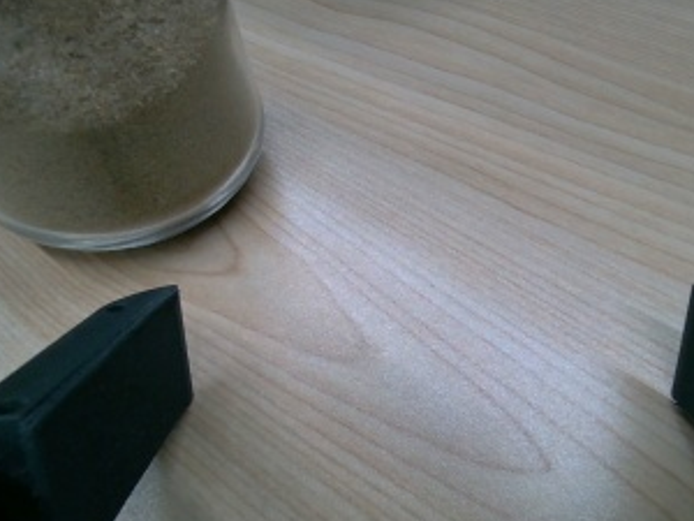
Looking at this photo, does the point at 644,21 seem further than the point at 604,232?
Yes

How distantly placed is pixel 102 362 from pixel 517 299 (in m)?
0.10

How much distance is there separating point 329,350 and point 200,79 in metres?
0.07

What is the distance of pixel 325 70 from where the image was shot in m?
0.20

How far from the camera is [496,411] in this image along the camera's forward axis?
11.6 centimetres

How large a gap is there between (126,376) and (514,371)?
8.8cm

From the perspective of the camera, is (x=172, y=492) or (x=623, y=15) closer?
(x=172, y=492)

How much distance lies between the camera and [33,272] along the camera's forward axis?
0.15 m

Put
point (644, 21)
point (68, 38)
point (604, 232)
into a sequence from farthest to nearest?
point (644, 21), point (604, 232), point (68, 38)

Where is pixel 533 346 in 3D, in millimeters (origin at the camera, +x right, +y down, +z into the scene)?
(48, 22, 126)

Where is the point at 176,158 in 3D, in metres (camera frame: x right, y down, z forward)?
(-0.043, -0.026, 0.132)

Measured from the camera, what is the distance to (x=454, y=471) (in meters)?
0.11

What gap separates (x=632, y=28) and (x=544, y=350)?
0.573 feet

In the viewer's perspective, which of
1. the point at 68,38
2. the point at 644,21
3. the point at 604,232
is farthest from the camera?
the point at 644,21

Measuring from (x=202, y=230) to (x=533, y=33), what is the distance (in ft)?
0.55

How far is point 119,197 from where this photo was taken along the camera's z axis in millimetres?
132

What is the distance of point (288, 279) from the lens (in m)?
0.14

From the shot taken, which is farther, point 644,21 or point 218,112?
point 644,21

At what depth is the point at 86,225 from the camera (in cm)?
13.6

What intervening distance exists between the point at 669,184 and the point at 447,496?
0.411 feet

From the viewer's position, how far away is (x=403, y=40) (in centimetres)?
21.7

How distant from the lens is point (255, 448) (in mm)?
115

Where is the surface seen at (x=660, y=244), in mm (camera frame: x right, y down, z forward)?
(94, -5, 144)
